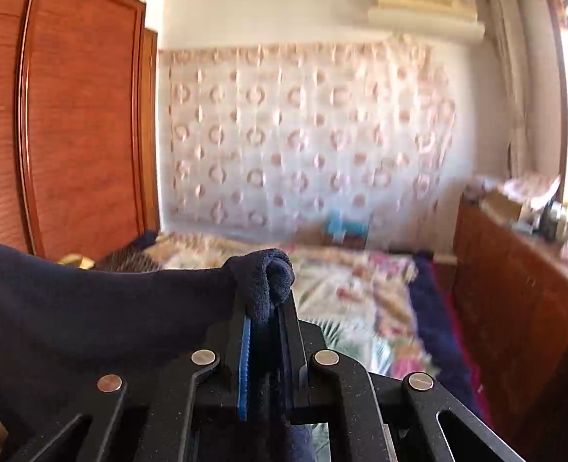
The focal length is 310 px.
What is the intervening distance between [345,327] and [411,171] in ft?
4.930

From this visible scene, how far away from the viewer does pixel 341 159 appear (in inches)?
86.11

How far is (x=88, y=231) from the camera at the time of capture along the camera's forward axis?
3.940 ft

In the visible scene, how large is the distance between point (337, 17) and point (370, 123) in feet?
2.789

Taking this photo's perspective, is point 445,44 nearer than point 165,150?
Yes

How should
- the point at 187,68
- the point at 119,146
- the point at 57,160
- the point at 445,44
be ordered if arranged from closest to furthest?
1. the point at 57,160
2. the point at 119,146
3. the point at 445,44
4. the point at 187,68

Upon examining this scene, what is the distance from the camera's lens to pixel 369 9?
1624 mm

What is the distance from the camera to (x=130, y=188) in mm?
1488

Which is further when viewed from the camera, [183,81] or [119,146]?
[183,81]

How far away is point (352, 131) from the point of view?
2108mm

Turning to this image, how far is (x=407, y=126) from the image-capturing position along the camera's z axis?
2023 millimetres

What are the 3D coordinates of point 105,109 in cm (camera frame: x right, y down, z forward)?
(-83.0, -57.1, 119.1)

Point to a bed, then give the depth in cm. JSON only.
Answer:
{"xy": [355, 280], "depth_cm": 137.4}

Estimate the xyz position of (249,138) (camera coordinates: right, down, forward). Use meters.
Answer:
(-0.256, -0.688, 2.235)

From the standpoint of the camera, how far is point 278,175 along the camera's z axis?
2291mm

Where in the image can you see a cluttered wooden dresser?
[563, 294]

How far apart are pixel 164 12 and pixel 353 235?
7.992ft

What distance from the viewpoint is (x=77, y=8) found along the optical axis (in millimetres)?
826

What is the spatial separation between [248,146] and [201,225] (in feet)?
2.502
